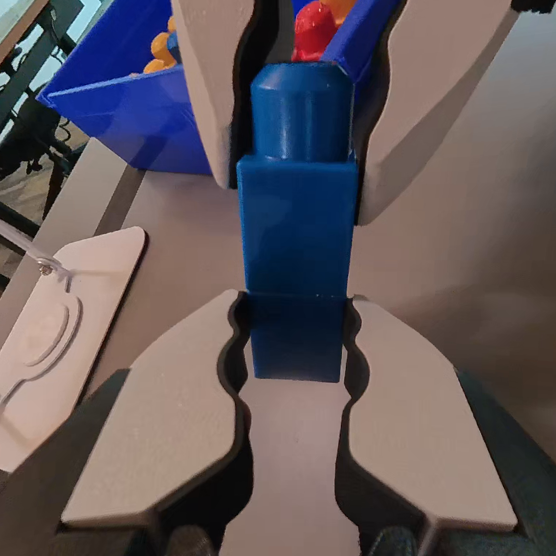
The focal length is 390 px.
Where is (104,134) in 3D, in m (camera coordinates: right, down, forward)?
(-0.162, -0.130, 0.406)

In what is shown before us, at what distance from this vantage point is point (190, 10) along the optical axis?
10.4cm

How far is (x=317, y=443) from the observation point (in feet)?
0.59

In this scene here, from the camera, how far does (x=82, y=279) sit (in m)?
0.39

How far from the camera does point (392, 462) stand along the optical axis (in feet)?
0.22

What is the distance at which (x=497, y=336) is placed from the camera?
0.539ft

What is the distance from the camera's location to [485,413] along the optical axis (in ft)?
0.25

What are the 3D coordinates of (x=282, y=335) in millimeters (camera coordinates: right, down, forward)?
(2, 20, 129)

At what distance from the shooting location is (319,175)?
0.10 m

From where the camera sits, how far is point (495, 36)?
90mm

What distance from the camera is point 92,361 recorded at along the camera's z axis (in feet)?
1.02
